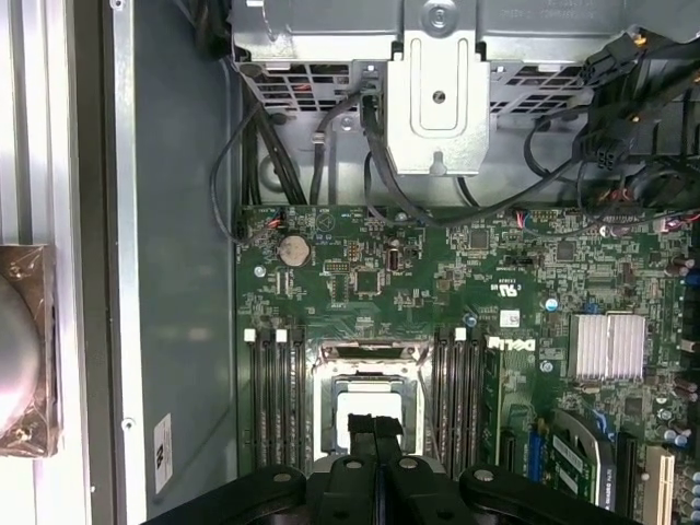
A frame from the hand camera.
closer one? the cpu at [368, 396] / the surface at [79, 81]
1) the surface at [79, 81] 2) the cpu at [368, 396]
1) the surface at [79, 81]
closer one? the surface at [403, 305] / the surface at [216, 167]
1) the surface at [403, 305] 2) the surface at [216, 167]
2) the surface at [216, 167]
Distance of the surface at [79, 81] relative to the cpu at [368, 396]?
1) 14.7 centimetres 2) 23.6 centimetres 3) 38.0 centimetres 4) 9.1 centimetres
2) 23.6 centimetres
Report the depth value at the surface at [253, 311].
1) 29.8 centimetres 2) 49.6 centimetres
1) 29.8 centimetres
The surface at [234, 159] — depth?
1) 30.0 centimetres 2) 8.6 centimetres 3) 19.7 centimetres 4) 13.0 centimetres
1) 30.0 centimetres
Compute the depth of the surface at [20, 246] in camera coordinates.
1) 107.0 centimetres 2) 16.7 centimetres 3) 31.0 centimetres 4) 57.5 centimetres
3) 31.0 centimetres
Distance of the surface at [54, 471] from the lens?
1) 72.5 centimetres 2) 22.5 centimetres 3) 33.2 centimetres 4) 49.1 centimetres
3) 33.2 centimetres
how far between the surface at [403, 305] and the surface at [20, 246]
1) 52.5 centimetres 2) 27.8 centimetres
2) 27.8 centimetres
